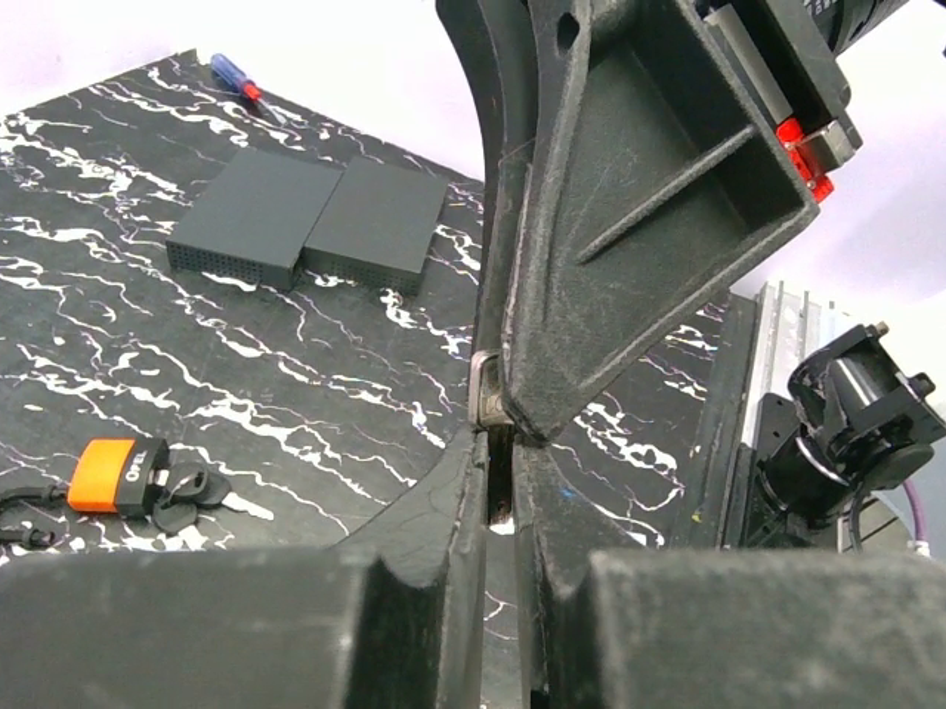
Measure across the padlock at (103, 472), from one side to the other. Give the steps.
Actual size ≈ 4.3 cm
Edges: (76, 469), (152, 479)
Apparent size = sqrt((152 - 76)^2 + (479 - 469)^2) = 77 px
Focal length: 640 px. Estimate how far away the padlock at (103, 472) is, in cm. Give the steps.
Depth = focal length * actual size / apparent size = 640 * 4.3 / 77 = 35.7 cm
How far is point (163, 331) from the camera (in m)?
0.466
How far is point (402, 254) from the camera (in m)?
0.552
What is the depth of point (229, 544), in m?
0.371
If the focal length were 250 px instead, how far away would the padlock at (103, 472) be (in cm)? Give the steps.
Depth = focal length * actual size / apparent size = 250 * 4.3 / 77 = 14.0 cm
